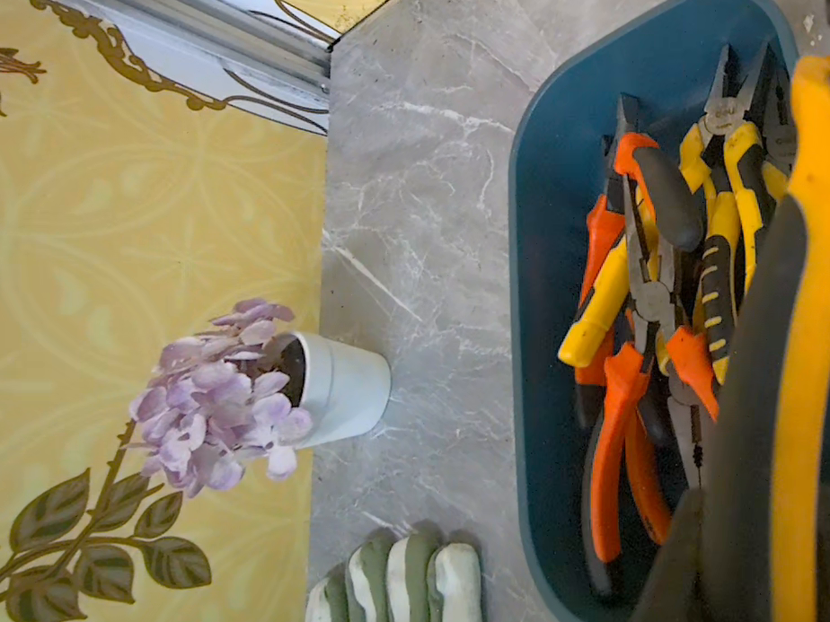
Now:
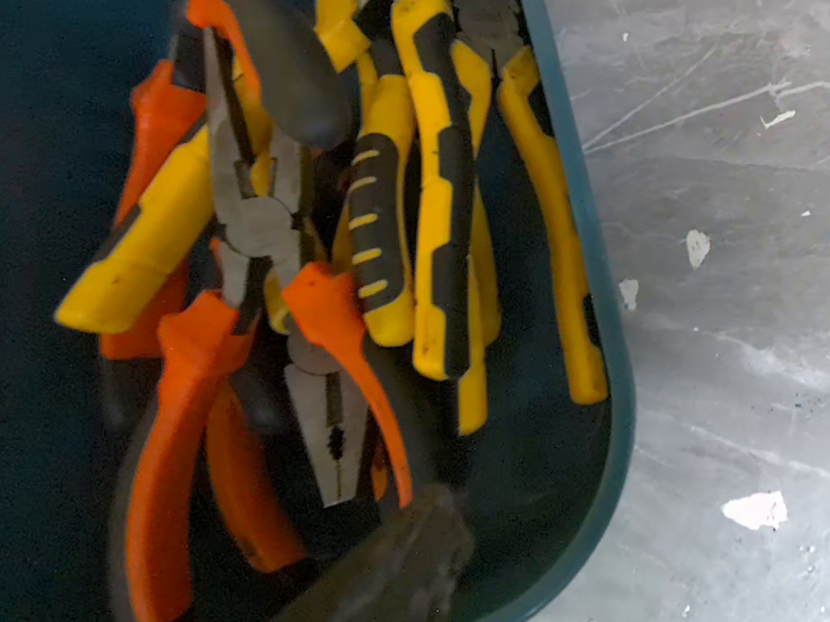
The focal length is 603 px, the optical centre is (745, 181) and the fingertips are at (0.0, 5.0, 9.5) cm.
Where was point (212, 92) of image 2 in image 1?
[627, 214]
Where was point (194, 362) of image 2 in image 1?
[621, 389]
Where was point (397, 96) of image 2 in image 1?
[728, 207]
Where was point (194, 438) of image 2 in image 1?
[620, 440]
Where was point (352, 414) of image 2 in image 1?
[707, 435]
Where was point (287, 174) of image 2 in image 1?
[667, 266]
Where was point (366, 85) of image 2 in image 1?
[709, 201]
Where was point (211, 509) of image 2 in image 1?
[629, 492]
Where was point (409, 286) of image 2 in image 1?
[738, 344]
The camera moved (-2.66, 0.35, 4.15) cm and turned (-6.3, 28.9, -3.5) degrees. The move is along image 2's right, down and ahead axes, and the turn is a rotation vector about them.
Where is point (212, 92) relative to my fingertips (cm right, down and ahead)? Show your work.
In image 1: (627, 214)
Lens distortion: small, but non-square pixels can throw off triangulation
Depth by eye ~ 17.3 cm
Right of the camera ~ -15.4 cm
Down from the camera ~ -2.4 cm
From the fingertips = (right, down, depth) - fingertips = (-15.4, -2.4, 17.3) - (0.0, 5.0, 9.5) = (-15.4, -7.4, 7.8) cm
Between the fingers? no
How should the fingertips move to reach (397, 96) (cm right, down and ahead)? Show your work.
In image 1: (728, 207)
Lens distortion: small, but non-square pixels can throw off triangulation
Depth by eye ~ 19.3 cm
Right of the camera = (x - centre x) * depth / focal length = (397 - 745) * 19.3 / 603 = -11.1 cm
Down from the camera = (y - centre y) * depth / focal length = (96 - 181) * 19.3 / 603 = -2.7 cm
From the fingertips = (right, down, depth) - fingertips = (-11.1, -2.7, 19.3) - (0.0, 5.0, 9.5) = (-11.1, -7.7, 9.8) cm
Between the fingers? no
